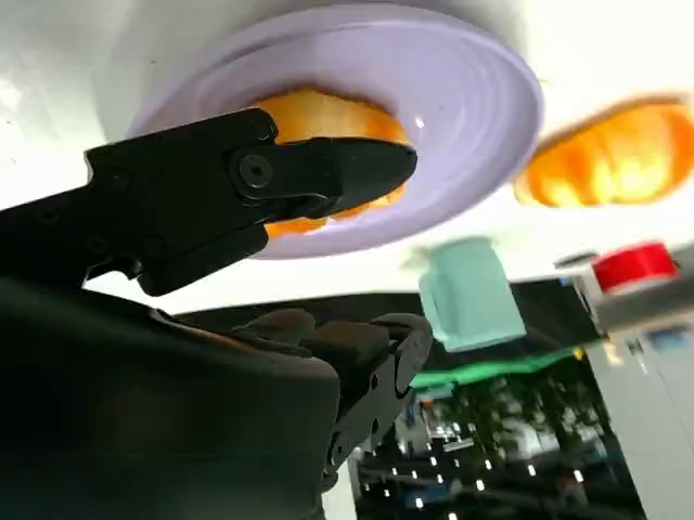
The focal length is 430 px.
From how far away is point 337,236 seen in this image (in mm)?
296

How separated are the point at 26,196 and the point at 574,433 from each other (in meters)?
4.588

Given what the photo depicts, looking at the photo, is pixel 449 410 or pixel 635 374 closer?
pixel 635 374

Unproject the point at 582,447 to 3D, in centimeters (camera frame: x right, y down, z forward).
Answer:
(215.2, 168.5, 384.5)

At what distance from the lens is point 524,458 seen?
4.230 metres

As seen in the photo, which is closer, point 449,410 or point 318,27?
point 318,27

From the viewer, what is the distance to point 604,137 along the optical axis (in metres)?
0.241

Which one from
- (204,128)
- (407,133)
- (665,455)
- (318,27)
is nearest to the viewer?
(204,128)

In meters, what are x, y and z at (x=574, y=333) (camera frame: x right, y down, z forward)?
(0.533, 0.162, 0.992)

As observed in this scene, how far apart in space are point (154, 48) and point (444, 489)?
5.097 metres

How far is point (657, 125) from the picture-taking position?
230 mm

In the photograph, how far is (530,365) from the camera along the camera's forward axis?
0.974 m

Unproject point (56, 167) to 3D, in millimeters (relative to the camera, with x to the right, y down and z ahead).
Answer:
(-139, -46, 201)

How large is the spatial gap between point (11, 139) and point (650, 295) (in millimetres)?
2267

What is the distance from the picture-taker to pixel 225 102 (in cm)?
17.4

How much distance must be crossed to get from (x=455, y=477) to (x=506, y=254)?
468.9 cm

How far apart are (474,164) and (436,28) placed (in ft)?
0.401

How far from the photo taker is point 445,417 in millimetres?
4422

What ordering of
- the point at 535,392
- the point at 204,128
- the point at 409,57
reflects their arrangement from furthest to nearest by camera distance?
the point at 535,392, the point at 409,57, the point at 204,128

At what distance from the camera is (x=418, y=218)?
0.287m

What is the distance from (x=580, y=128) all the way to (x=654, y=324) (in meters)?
1.988

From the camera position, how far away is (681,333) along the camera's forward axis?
1.961 metres

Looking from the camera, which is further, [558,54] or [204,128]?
[558,54]
